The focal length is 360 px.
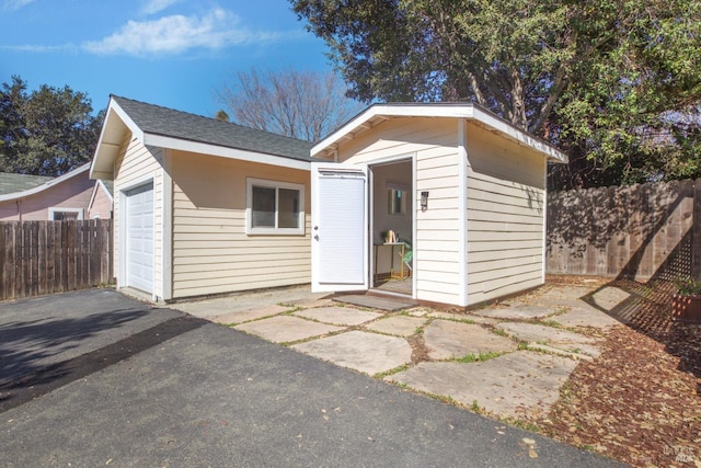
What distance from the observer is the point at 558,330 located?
4113mm

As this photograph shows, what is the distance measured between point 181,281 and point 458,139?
4871 mm

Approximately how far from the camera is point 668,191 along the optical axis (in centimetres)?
719

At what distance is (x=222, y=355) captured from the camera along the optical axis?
3381 millimetres

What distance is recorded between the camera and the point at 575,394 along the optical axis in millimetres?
2518

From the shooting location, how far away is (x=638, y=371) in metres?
2.95

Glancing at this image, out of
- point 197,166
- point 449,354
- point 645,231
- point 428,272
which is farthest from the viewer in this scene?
point 645,231

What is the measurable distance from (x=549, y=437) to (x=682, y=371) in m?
1.88

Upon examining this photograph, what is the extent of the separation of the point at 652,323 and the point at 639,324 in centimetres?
22

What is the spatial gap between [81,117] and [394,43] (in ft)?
71.7

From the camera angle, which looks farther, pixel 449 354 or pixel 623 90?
pixel 623 90

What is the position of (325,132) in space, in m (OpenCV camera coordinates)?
(-1.29, -5.32, 19.02)

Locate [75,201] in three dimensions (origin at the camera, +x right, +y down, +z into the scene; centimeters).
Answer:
(-1072, -128, 1418)

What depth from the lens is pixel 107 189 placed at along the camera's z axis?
13.1 m

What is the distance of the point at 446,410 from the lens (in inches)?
90.2

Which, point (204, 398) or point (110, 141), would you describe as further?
point (110, 141)

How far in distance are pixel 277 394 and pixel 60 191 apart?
50.7ft

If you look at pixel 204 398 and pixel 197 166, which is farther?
pixel 197 166

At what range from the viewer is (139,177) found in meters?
6.87

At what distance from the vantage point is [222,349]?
3.56m

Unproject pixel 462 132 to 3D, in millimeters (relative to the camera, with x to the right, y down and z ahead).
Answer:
(1484, -1346, 4816)

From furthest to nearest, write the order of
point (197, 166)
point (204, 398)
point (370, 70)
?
point (370, 70) → point (197, 166) → point (204, 398)

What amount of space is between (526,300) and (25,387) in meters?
6.20
